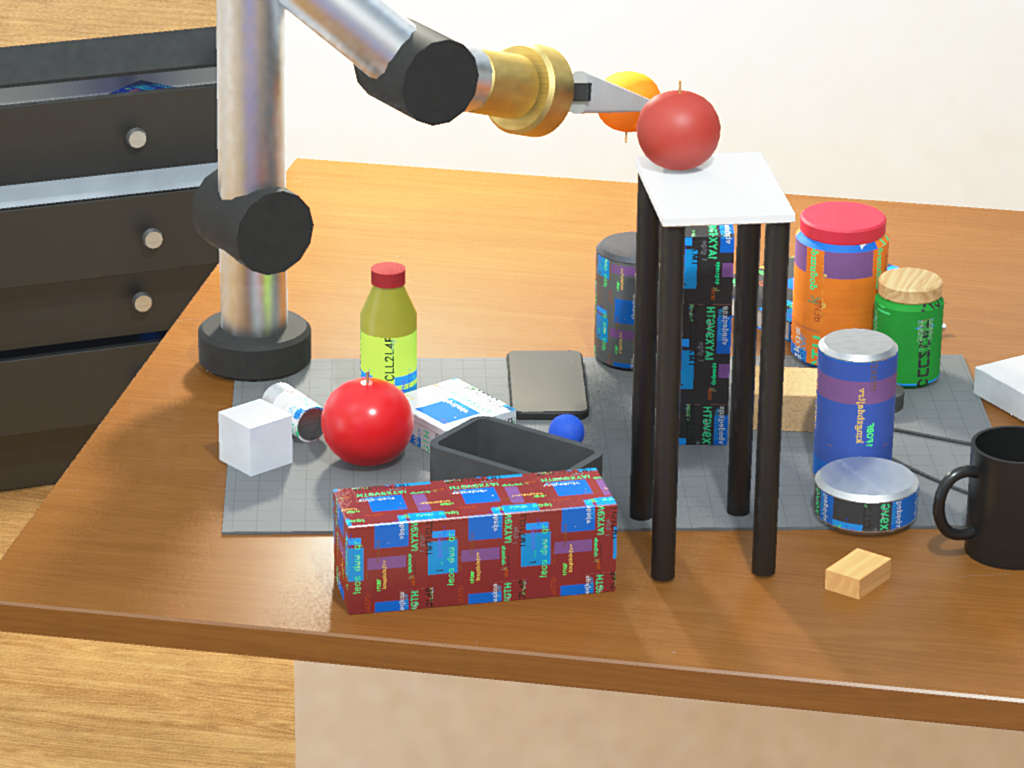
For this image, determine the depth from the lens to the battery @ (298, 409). Somewhere near 304 centimetres.
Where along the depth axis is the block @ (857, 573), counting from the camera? Depth: 279 centimetres.
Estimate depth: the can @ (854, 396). Depth: 293 centimetres.
